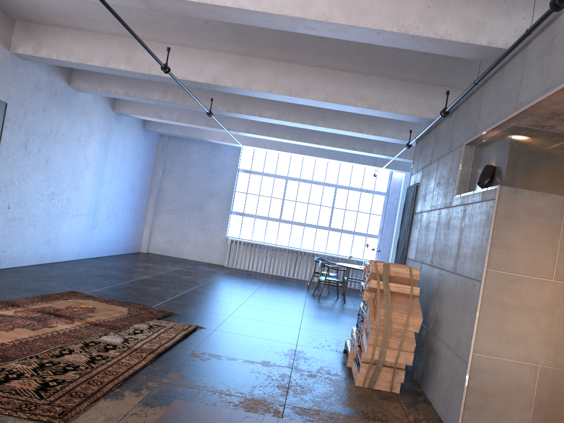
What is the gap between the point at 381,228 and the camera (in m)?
14.8

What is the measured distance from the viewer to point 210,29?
660 centimetres

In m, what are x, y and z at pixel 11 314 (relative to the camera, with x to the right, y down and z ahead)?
(-3.27, 1.03, 5.47)

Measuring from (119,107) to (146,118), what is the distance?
0.65 metres

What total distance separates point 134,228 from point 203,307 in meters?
6.93

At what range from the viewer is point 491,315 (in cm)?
401

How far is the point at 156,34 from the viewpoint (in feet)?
23.5

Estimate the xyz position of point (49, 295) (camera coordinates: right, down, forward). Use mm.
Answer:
(-3454, 1002, 6661)

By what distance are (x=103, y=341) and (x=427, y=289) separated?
12.1 ft

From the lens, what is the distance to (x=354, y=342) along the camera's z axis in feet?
19.1

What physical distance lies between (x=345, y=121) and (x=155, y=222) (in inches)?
316

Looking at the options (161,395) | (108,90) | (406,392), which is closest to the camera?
(161,395)

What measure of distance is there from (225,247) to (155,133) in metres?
3.94

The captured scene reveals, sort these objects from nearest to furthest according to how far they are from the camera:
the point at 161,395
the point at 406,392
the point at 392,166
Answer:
the point at 161,395, the point at 406,392, the point at 392,166

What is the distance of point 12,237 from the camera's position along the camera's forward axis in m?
8.41

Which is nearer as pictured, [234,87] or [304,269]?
[234,87]

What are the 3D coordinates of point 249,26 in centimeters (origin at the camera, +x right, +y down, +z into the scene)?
(-69, -252, 628)

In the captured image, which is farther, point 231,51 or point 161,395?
point 231,51

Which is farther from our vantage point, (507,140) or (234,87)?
(234,87)

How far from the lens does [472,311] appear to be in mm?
4152

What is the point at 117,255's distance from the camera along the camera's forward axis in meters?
12.8

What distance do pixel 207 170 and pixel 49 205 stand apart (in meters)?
5.98

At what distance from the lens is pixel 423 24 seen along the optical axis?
453cm
